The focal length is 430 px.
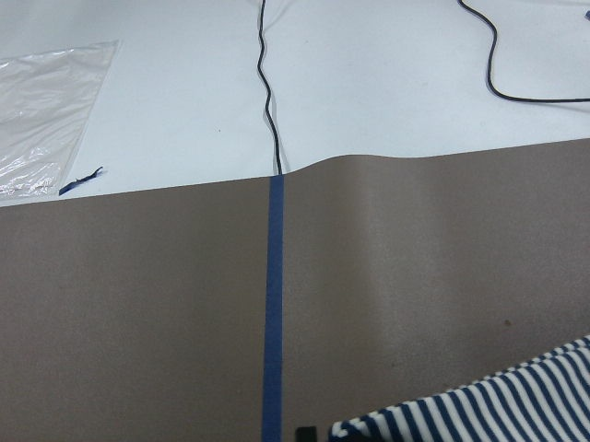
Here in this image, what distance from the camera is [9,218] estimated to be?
1.067 feet

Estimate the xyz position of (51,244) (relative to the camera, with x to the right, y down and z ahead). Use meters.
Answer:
(-0.173, 0.015, 0.303)

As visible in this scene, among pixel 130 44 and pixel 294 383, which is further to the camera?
pixel 130 44

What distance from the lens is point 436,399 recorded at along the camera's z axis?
6.54 inches

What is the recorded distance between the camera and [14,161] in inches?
20.90

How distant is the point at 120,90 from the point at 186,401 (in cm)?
47.7

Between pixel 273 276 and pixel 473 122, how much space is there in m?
0.297

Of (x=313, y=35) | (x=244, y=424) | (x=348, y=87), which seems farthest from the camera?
(x=313, y=35)

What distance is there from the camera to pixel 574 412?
0.170m

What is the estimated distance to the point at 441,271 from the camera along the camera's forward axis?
9.41 inches

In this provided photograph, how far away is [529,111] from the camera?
0.431 meters

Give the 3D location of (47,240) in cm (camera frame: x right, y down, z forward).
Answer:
(-17.7, 1.2, 30.6)

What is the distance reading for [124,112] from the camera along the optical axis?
1.792ft

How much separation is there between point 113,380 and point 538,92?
1.530 ft

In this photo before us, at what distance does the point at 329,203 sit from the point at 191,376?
0.131m

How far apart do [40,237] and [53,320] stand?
0.242 feet

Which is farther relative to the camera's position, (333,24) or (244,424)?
(333,24)

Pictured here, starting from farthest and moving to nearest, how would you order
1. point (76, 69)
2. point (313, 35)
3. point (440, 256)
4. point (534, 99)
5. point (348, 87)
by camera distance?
point (76, 69)
point (313, 35)
point (348, 87)
point (534, 99)
point (440, 256)

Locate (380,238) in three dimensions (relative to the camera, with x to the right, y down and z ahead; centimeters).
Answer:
(5.1, 0.9, 25.7)

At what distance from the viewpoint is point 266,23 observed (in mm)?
605

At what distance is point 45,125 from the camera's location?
56.0 centimetres

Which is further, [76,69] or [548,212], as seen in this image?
[76,69]

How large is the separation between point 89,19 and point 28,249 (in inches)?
21.77
